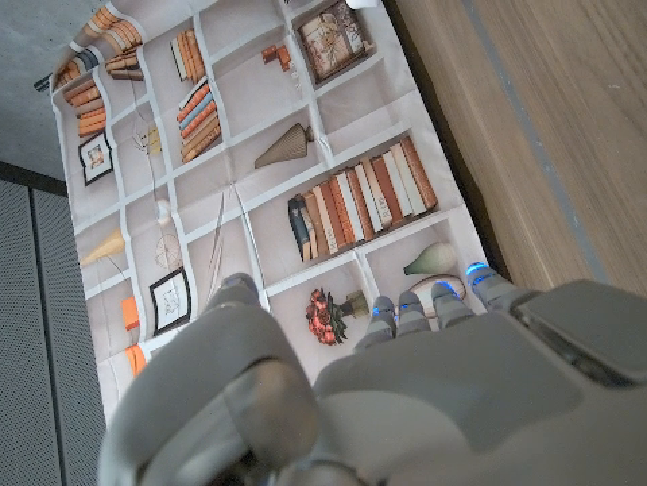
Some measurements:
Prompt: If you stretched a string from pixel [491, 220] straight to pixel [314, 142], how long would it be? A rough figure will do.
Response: ~13 inches

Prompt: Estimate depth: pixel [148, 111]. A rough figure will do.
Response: ~29 inches

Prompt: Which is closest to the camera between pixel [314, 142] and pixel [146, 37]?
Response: pixel [314, 142]

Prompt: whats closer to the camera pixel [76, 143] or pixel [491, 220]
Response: pixel [491, 220]

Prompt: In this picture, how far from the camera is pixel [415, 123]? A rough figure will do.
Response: ~21 inches

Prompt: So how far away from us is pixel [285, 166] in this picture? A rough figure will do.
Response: ~24 inches

